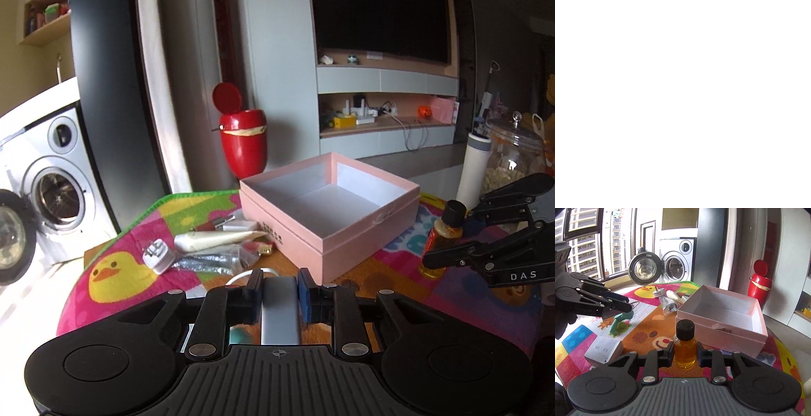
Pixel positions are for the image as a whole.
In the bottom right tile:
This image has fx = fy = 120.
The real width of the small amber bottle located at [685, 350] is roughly 2.3 centimeters.
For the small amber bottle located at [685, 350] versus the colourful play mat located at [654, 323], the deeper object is the colourful play mat.
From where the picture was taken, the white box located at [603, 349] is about 19.1 centimeters away.
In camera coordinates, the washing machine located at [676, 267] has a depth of 158.8 centimeters.
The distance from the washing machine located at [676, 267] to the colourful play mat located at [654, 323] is 145.5 centimeters.
